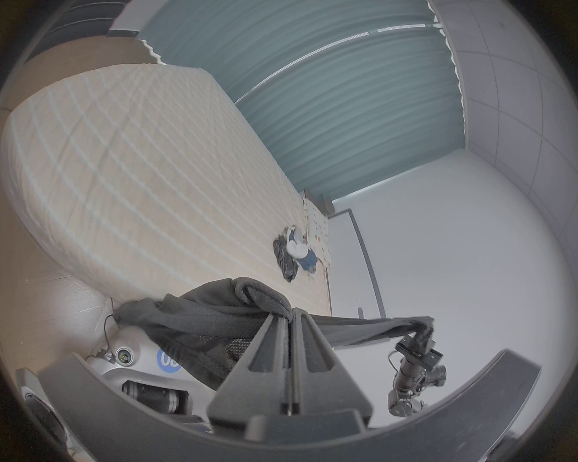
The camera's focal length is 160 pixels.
Could you check which is nearer to the camera, the spot at <145, 251> or the spot at <302, 174>?

the spot at <145, 251>

How far away does the spot at <263, 153> sit from the point where this was shot?

1.24 metres

Estimate the camera's range to the spot at <376, 155>.

1.64 metres

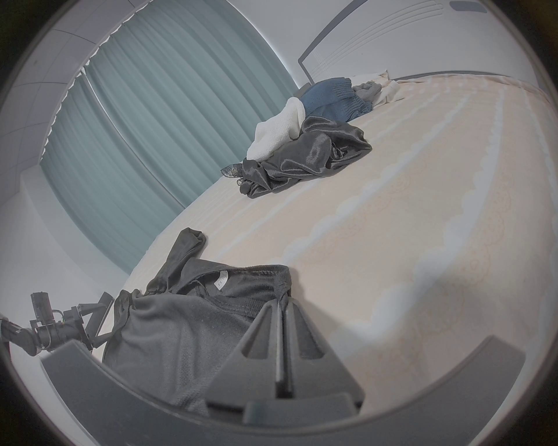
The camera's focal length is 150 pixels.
Could you check which is nearer to the camera, the spot at <368, 100> or the spot at <375, 287>?

the spot at <375, 287>

How far away does the spot at <185, 339> sit from the point where this was shot?

0.10 metres

Estimate the camera's range to the spot at <163, 316>.

0.13 metres

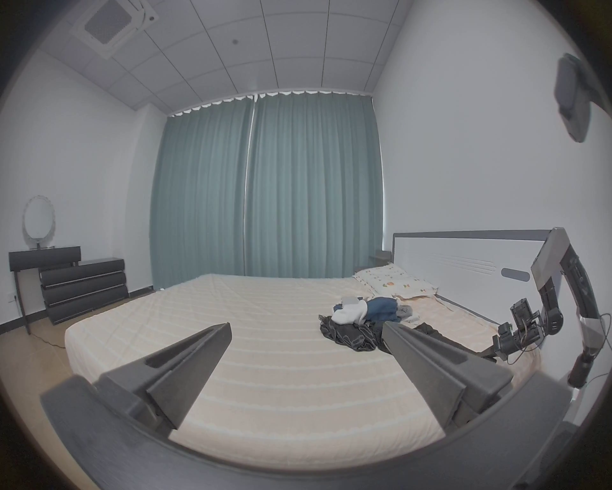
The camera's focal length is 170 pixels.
How far away does the spot at <255, 192> sit from the point where this was shot?

1.92 metres

Estimate the camera's range to the spot at <364, 203>.

1.92 metres

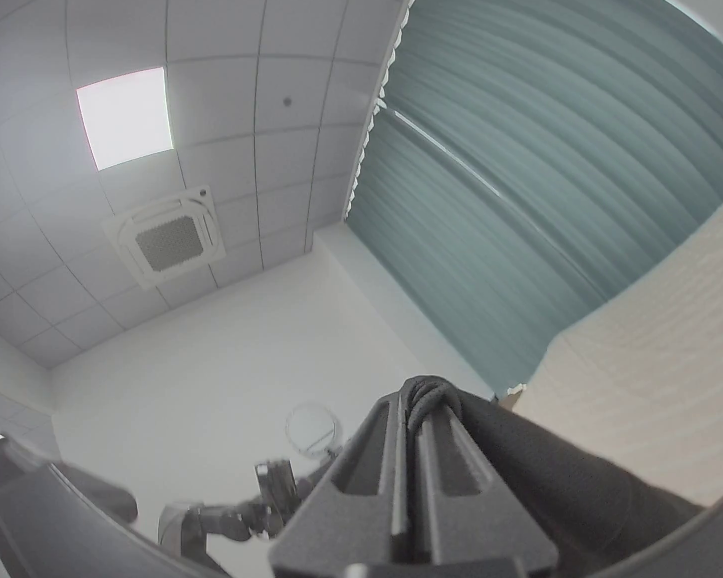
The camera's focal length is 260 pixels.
How far away does the spot at <406, 305> sit from the point where this was shot?

2.98 metres

Estimate the camera's range to the spot at <334, 112>.

2.05 metres

